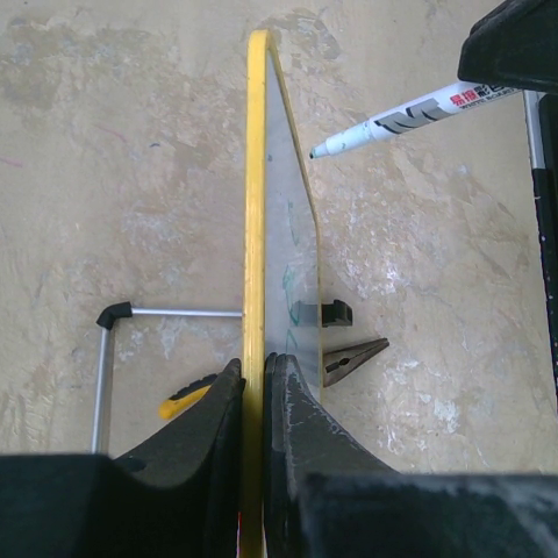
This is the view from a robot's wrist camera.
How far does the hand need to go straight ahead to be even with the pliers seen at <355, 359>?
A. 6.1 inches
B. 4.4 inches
B.
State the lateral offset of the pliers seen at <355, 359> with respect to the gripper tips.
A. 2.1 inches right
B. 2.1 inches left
A.
